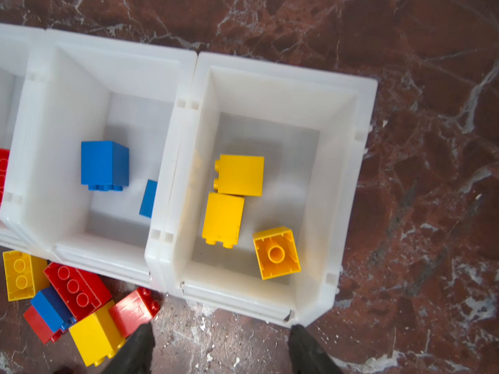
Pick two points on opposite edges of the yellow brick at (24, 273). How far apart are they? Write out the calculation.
Physical size ≈ 3.8 cm
Edge pixels: (5, 276), (43, 272)
Size in the image = √((43 − 5)² + (276 − 272)²) = 38 px
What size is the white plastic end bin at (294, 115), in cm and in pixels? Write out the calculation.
Physical size ≈ 18.2 cm
Edge pixels: (235, 311), (285, 65)
Size in the image = √((285 − 235)² + (311 − 65)²) = 251 px
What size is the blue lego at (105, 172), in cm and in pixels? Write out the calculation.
Physical size ≈ 4.3 cm
Edge pixels: (105, 141), (105, 190)
Size in the image = 190 − 141 = 49 px
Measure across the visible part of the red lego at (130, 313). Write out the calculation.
Physical size ≈ 4.3 cm
Edge pixels: (116, 324), (152, 298)
Size in the image = √((152 − 116)² + (324 − 298)²) = 44 px
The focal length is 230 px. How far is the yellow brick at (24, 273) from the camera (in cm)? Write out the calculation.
Distance = focal length × physical size ÷ size in the image = 230 × 3.8 ÷ 38 = 23.0 cm
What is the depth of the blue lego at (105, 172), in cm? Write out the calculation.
Distance = focal length × physical size ÷ size in the image = 230 × 4.3 ÷ 49 = 20.2 cm
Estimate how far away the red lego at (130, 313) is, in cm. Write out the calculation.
Distance = focal length × physical size ÷ size in the image = 230 × 4.3 ÷ 44 = 22.5 cm
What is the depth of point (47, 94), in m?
0.179
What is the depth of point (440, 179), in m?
0.216
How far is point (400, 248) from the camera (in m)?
0.220
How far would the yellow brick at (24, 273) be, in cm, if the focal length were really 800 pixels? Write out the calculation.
Distance = focal length × physical size ÷ size in the image = 800 × 3.8 ÷ 38 = 80.0 cm
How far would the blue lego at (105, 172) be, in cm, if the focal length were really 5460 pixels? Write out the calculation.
Distance = focal length × physical size ÷ size in the image = 5460 × 4.3 ÷ 49 = 479.1 cm
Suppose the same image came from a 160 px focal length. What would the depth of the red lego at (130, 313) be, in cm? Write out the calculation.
Distance = focal length × physical size ÷ size in the image = 160 × 4.3 ÷ 44 = 15.6 cm
